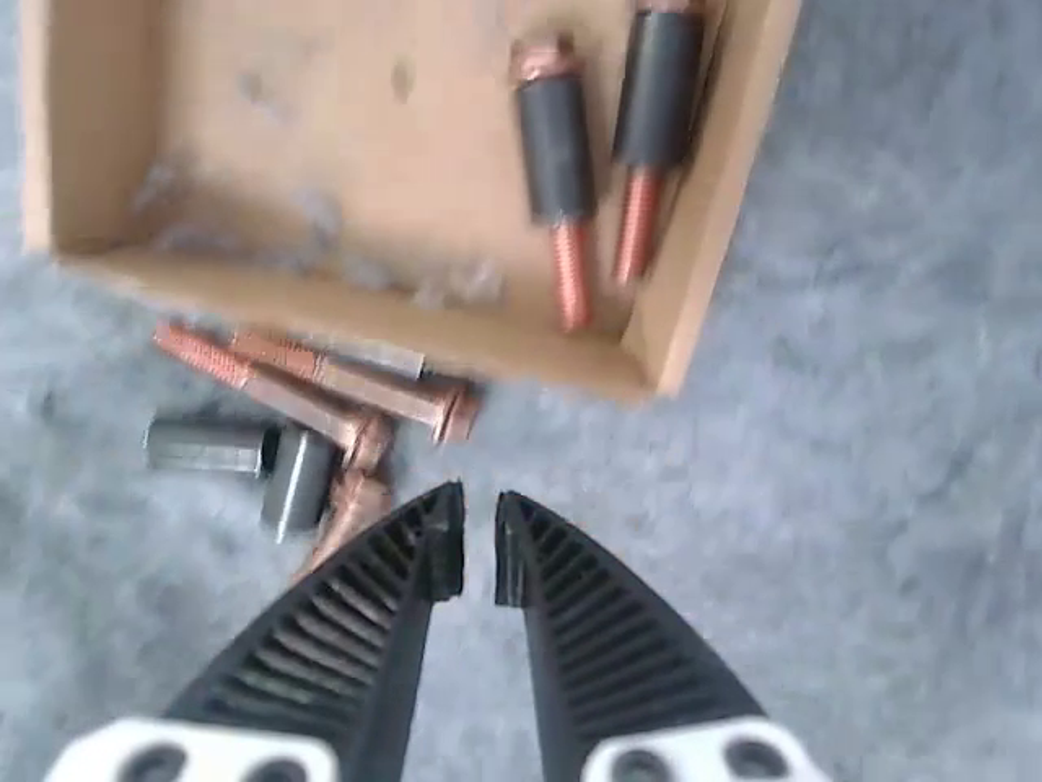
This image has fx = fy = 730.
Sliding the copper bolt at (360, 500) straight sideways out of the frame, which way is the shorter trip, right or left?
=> left
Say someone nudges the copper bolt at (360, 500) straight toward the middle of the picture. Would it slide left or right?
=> right
